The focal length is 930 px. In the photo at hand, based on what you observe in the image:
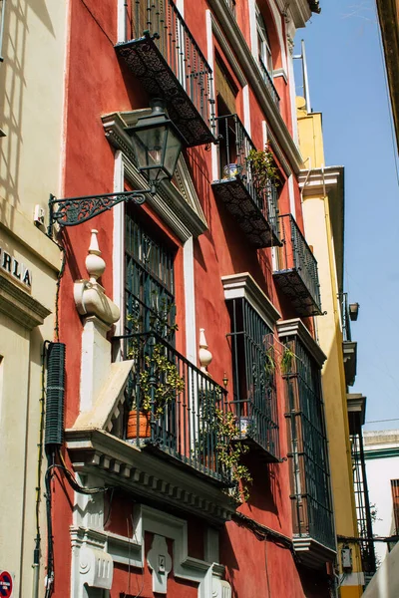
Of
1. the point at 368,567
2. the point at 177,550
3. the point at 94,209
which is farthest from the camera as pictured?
the point at 368,567

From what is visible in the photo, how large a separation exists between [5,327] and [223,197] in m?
5.93

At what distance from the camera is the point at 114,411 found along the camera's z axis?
7121 millimetres

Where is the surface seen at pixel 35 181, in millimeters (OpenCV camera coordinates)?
(-1235, -882, 6980)

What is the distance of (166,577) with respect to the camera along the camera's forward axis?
816cm

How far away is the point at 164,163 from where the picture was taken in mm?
7109

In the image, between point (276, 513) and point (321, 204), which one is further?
point (321, 204)

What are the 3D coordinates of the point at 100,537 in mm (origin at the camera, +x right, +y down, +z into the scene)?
(-738, 1777, 6895)

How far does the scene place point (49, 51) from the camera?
7.61 metres

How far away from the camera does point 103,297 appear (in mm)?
7379

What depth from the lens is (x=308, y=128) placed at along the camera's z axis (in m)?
19.8

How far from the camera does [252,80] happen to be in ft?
48.0

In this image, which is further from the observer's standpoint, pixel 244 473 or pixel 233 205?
pixel 233 205

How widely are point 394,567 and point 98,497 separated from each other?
2.24m

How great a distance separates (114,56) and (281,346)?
5487 mm

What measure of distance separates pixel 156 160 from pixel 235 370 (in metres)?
4.51

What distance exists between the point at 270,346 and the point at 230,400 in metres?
1.67

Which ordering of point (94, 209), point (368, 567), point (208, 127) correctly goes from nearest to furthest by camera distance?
point (94, 209), point (208, 127), point (368, 567)

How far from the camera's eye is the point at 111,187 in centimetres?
825

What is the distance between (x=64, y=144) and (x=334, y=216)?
41.4 feet

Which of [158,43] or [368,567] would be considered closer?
[158,43]

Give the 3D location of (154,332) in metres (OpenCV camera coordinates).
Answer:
(-0.37, 0.28, 7.65)

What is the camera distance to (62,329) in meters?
6.98
